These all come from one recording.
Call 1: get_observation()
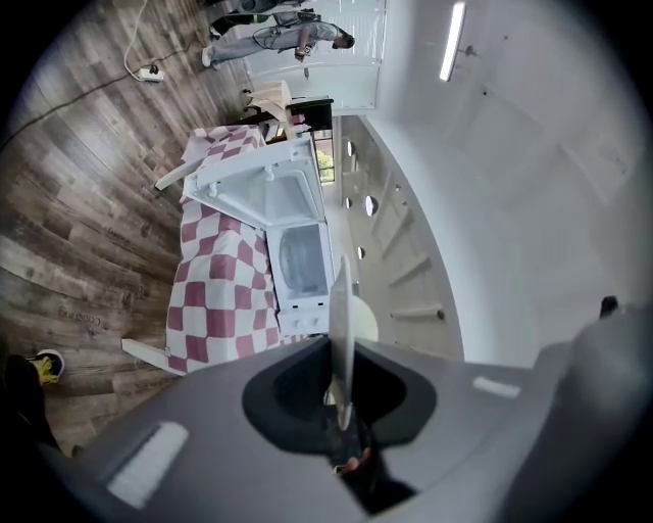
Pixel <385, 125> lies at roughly 94 inches from the camera.
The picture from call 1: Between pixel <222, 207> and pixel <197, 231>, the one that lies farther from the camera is pixel <197, 231>.
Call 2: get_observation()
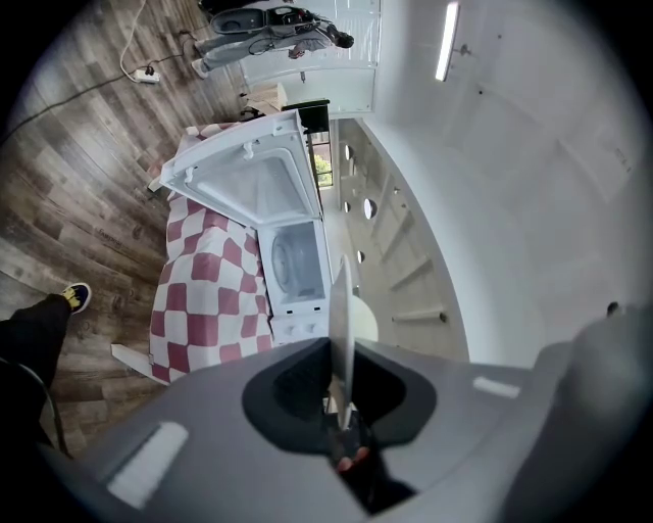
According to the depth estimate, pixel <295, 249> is 31 inches from the camera.
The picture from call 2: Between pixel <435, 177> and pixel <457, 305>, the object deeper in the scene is pixel <435, 177>.
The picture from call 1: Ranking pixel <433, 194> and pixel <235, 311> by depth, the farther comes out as pixel <433, 194>.
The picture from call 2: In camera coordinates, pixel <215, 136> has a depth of 6 inches.
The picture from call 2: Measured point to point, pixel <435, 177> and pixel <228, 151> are 104 inches apart.
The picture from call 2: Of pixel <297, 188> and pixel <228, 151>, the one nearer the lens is pixel <228, 151>.
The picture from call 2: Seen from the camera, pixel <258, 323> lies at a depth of 18 inches.
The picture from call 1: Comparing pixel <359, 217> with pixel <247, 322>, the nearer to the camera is pixel <247, 322>.
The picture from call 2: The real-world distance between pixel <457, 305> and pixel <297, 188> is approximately 69 inches.
